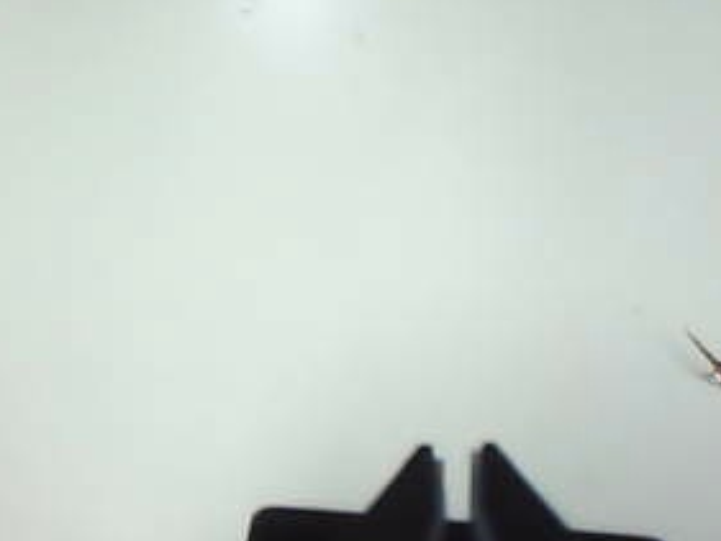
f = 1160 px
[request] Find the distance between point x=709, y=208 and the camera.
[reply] Point x=709, y=208 is at a depth of 21.3 cm.
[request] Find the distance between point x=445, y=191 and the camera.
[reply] Point x=445, y=191 is at a depth of 20.9 cm.
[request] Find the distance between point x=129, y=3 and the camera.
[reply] Point x=129, y=3 is at a depth of 23.8 cm.
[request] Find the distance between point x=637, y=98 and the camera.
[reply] Point x=637, y=98 is at a depth of 23.3 cm.
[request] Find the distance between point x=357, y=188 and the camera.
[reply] Point x=357, y=188 is at a depth of 20.8 cm.
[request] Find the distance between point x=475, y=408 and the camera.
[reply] Point x=475, y=408 is at a depth of 17.8 cm.
